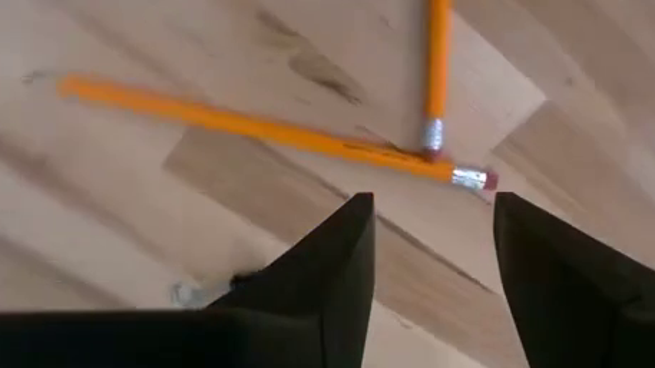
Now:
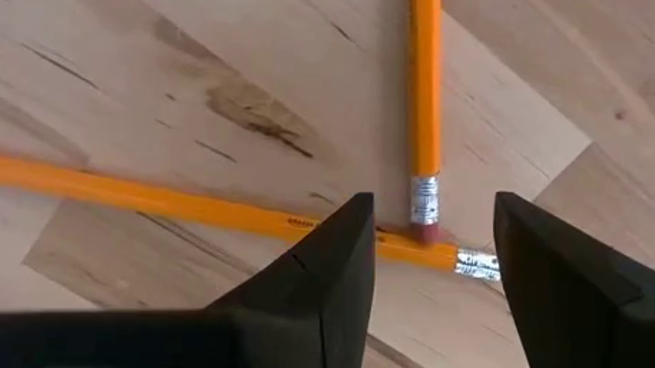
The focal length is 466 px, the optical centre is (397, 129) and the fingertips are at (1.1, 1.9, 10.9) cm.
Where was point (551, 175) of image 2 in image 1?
[520, 120]
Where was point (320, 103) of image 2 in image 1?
[366, 67]
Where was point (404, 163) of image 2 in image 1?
[421, 108]
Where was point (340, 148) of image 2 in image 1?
[378, 97]
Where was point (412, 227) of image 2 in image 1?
[423, 151]
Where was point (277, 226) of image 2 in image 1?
[335, 149]
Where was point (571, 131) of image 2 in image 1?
[534, 91]
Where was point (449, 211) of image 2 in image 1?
[449, 141]
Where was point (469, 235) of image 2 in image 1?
[462, 156]
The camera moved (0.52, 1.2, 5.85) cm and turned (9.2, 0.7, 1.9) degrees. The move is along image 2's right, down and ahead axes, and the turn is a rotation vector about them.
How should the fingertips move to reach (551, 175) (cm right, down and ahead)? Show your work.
Same point in image 1: (520, 120)
Lens distortion: small
With the camera's turn undone = (520, 120) rotated by (-9.2, -0.7, -1.9) degrees = (516, 191)
Parallax in x = 516 - 551 = -35 px
Pixels from centre = 516 - 397 = 119 px
Depth = (focal length · move right - pixels from centre · move ahead) / parallax = (466 · 0.52 - 119 · 5.85) / (-35) = (242.32 - 696.15) / (-35) = -453.83 / (-35) = 13.0 cm
Right of the camera = (x - centre x) · depth / focal length = (551 - 397) · 13.0 / 466 = 4.3 cm
Down from the camera = (y - centre y) · depth / focal length = (175 - 129) · 13.0 / 466 = 1.3 cm
Offset = (right, down, depth) - fingertips = (4.3, 1.3, 13.0) - (1.1, 1.9, 10.9) = (3.2, -0.6, 2.1) cm
Between the fingers? no
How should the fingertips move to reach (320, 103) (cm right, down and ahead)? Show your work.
Same point in image 1: (366, 67)
Lens distortion: small
With the camera's turn undone = (366, 67) rotated by (-9.2, -0.7, -1.9) degrees = (360, 143)
Parallax in x = 360 - 320 = 40 px
Pixels from centre = 360 - 397 = -37 px
Depth = (focal length · move right - pixels from centre · move ahead) / parallax = (466 · 0.52 - (-37) · 5.85) / 40 = (242.32 - (-216.45)) / 40 = 458.77 / 40 = 11.5 cm
Right of the camera = (x - centre x) · depth / focal length = (320 - 397) · 11.5 / 466 = -1.9 cm
Down from the camera = (y - centre y) · depth / focal length = (103 - 129) · 11.5 / 466 = -0.6 cm
Offset = (right, down, depth) - fingertips = (-1.9, -0.6, 11.5) - (1.1, 1.9, 10.9) = (-3.0, -2.5, 0.6) cm
Between the fingers? no
